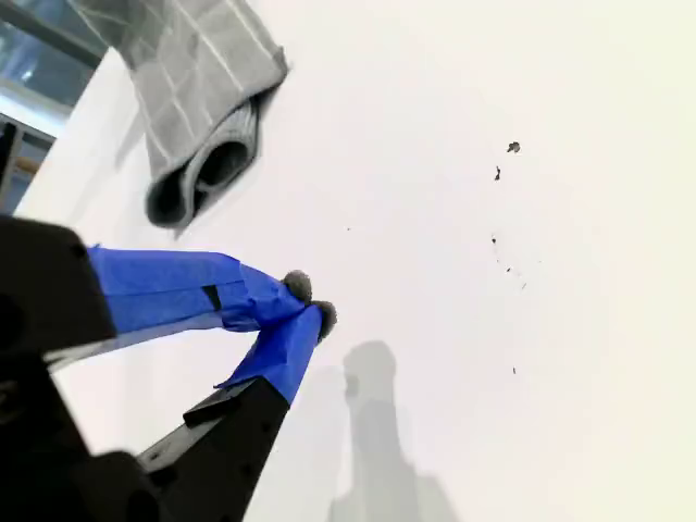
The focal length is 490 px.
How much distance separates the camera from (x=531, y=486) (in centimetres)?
11.1

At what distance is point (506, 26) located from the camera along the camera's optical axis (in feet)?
0.53

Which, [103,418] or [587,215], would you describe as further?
[103,418]

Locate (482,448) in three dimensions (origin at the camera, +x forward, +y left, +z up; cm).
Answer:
(12.2, -3.2, -4.7)

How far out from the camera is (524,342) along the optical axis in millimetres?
123

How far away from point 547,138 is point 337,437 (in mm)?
109

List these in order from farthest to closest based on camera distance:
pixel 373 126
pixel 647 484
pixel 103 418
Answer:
pixel 103 418, pixel 373 126, pixel 647 484

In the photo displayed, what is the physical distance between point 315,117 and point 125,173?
0.25 meters

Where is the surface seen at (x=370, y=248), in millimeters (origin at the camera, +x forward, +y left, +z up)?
(174, -6, 4)

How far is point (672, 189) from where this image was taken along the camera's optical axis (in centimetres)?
11.0

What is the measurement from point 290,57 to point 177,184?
10.0 cm

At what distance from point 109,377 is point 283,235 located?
0.15 meters

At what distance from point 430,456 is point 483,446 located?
16 millimetres

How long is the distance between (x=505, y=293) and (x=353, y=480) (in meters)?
0.07

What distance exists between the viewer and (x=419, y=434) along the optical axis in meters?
0.14

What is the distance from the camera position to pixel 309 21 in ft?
0.88

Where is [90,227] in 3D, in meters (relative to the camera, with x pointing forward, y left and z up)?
(0.435, 0.230, 0.029)

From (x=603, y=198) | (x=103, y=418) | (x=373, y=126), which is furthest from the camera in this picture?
(x=103, y=418)

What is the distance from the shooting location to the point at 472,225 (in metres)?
0.14

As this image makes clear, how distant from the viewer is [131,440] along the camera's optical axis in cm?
24.6

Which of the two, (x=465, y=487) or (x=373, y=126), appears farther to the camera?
(x=373, y=126)

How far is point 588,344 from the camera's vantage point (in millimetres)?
112
